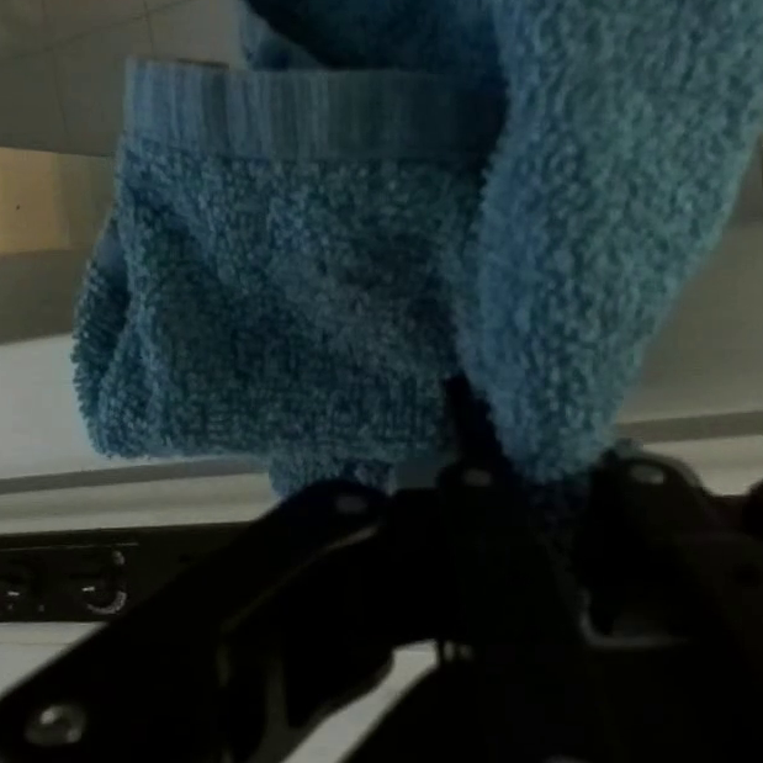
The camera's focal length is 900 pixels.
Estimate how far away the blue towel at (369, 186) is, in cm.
14.4
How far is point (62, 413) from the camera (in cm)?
27.1
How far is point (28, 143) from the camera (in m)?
0.855
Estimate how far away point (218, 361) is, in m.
0.157
